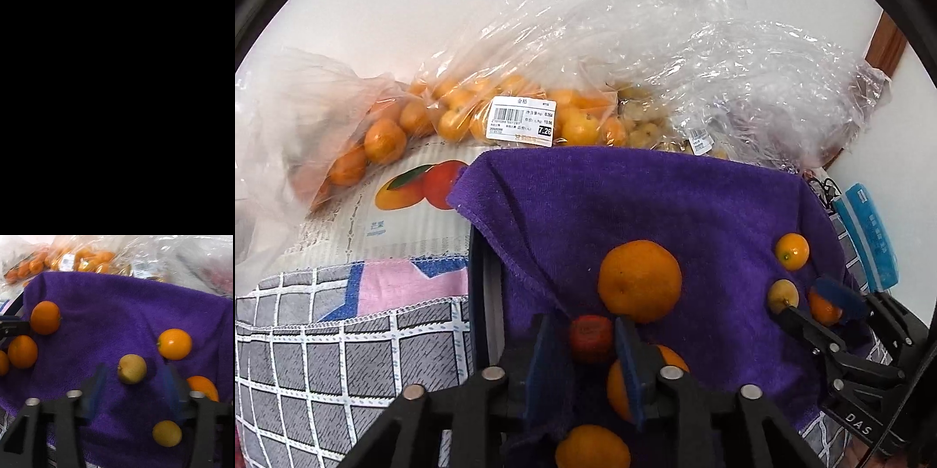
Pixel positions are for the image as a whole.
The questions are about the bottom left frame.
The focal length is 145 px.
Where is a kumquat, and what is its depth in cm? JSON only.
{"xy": [174, 343], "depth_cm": 13.4}
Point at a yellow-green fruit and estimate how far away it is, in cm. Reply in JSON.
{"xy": [132, 368], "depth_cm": 12.2}
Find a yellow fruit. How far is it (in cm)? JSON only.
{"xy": [167, 433], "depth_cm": 9.1}
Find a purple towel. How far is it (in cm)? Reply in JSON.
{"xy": [121, 306], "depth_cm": 19.6}
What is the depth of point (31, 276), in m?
0.28
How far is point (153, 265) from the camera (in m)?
0.21
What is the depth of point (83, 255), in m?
0.24
